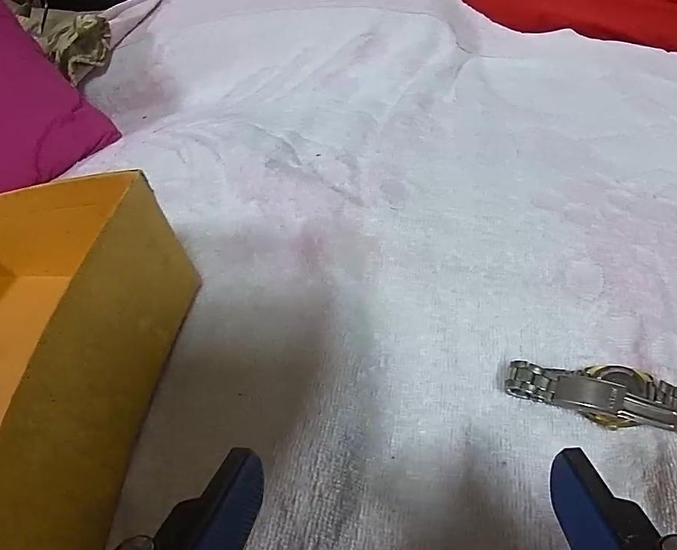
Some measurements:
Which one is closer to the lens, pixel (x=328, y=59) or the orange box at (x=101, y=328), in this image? The orange box at (x=101, y=328)
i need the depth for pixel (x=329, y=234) 21.8 cm
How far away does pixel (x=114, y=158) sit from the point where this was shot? 34.2 cm
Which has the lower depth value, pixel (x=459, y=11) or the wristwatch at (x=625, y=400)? The wristwatch at (x=625, y=400)
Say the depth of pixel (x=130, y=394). 15.3 cm
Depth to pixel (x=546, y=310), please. 17.0 cm
